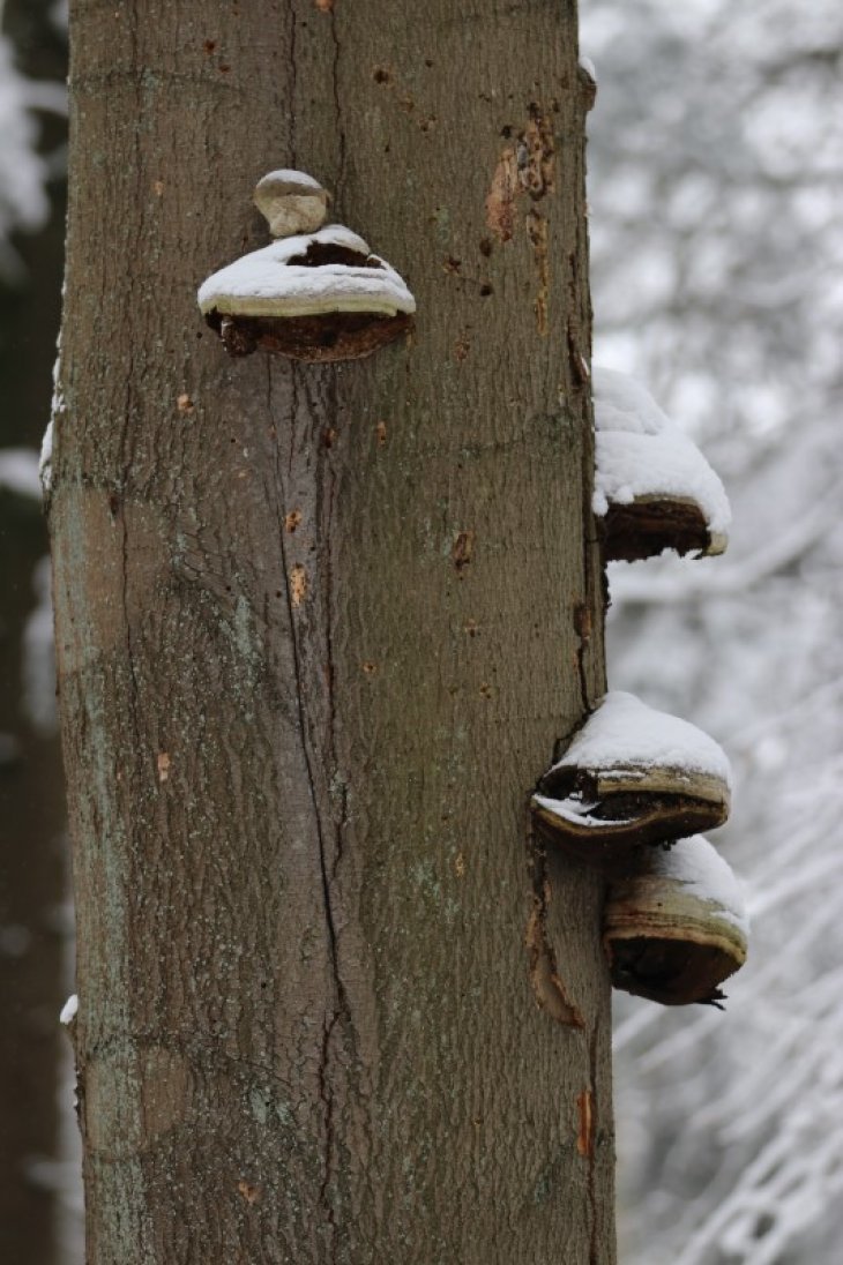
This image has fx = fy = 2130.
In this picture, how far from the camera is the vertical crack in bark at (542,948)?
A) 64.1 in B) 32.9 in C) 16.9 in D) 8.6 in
A
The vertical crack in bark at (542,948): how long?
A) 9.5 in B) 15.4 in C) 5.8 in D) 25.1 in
C
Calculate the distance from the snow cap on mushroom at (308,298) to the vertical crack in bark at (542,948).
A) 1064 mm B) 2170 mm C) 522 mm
C
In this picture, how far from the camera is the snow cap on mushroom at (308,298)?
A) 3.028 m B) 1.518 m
B
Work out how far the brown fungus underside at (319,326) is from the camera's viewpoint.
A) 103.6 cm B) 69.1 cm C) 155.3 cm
C
